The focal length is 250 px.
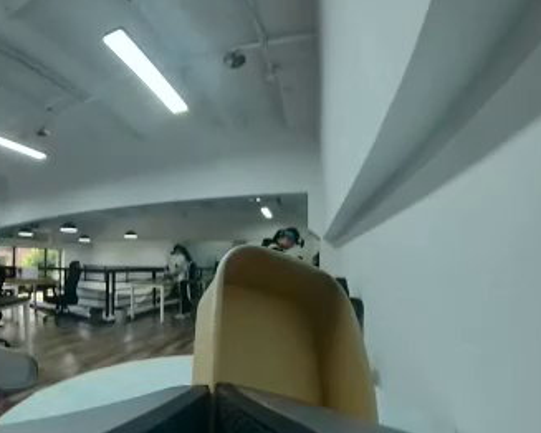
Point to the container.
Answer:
(287, 331)

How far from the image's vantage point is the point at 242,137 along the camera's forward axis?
152.22 inches

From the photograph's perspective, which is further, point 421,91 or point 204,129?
point 204,129

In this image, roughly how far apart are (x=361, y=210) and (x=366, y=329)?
0.754 meters

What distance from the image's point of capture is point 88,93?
2788 mm

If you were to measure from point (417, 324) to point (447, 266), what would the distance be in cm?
26.0

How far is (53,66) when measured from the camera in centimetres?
217.6

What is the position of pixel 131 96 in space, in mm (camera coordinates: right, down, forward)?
(-1769, -1697, 2971)

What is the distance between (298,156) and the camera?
144.57 inches

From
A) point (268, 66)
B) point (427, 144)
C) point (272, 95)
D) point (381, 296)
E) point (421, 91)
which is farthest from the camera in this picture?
point (272, 95)

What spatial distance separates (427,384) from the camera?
58.8 cm

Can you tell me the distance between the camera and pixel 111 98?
292.5cm

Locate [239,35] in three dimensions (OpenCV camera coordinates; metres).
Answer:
(-0.228, -1.747, 2.217)

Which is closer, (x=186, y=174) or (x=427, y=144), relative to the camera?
(x=427, y=144)

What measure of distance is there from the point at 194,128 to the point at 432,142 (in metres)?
3.721

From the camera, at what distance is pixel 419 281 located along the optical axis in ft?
2.597

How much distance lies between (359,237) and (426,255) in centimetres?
103.4

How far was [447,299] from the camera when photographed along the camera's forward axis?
596 mm
